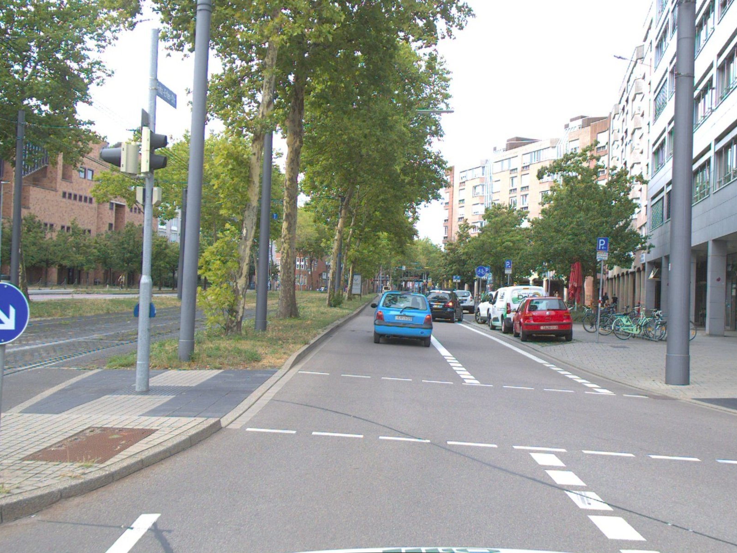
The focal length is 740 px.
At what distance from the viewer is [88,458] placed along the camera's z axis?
611 cm

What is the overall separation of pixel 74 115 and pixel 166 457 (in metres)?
30.1

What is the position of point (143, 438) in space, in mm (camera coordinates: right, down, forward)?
(-2047, 1408, 6873)

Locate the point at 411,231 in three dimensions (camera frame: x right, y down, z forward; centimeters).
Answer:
(430, -433, 7419)

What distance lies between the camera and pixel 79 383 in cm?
1133

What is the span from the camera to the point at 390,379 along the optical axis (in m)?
12.9

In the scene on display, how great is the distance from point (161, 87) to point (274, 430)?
516 cm

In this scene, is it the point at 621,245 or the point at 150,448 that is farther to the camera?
the point at 621,245

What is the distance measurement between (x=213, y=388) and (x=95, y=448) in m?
4.22

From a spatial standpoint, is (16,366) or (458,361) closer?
(16,366)

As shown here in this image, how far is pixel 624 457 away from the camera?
750cm

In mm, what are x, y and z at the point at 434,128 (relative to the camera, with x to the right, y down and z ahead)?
(4029, -8665, 45499)

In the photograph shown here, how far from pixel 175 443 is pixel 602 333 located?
23.5m

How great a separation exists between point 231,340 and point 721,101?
23.2 meters

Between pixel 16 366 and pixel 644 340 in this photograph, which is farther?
pixel 644 340

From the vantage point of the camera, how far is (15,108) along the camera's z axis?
2856 centimetres

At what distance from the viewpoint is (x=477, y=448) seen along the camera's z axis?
295 inches

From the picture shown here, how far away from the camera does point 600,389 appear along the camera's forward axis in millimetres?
13100

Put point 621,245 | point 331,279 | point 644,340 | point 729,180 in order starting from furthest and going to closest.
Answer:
point 331,279 > point 621,245 > point 729,180 > point 644,340

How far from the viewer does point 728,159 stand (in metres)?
28.1

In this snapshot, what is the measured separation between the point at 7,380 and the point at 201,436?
19.9 feet

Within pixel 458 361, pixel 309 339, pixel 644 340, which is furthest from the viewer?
pixel 644 340

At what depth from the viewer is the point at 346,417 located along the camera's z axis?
888cm
